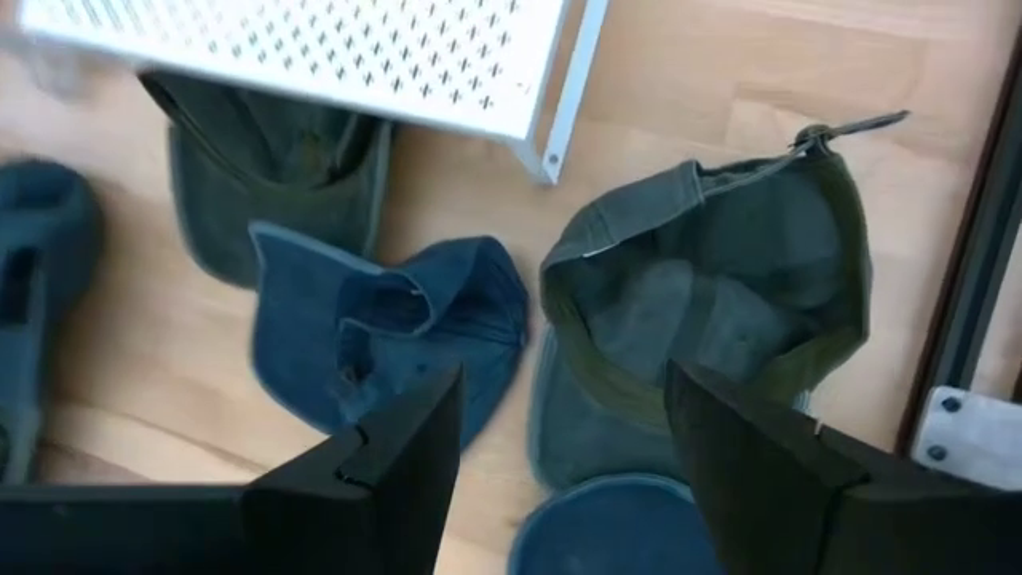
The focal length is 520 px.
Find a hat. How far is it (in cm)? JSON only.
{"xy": [368, 328], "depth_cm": 38.7}
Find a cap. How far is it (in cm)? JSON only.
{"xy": [705, 273], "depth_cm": 33.3}
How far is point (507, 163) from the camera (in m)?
0.39
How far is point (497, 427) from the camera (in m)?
0.39
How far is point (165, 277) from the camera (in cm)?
44.7
